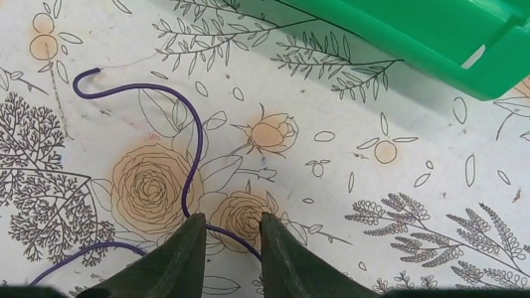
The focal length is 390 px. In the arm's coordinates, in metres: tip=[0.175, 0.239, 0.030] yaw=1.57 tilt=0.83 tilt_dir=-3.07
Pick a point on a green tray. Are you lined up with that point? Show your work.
Green tray: at (472, 22)
Where the gripper would land, going straight down: (236, 216)
Offset right in the picture ≈ 0.074 m
Offset up in the picture ≈ 0.065 m
Picture right, in the arm's axes = (cos(yaw), sin(yaw)) = (cos(1.57), sin(1.57)) = (0.001, 1.000)
Picture up, in the arm's axes = (-sin(yaw), cos(yaw)) = (-1.000, 0.001)
Move = offset right × picture right + offset up × picture up = 0.074 × (0.001, 1.000) + 0.065 × (-1.000, 0.001) = (-0.065, 0.074) m
New position = tip + move = (0.175, 0.239) + (-0.065, 0.074) = (0.110, 0.313) m
Distance to move = √((-0.065)² + 0.074²) = 0.098 m
Lined up (within 0.02 m)? 0.098 ≥ 0.02, so no
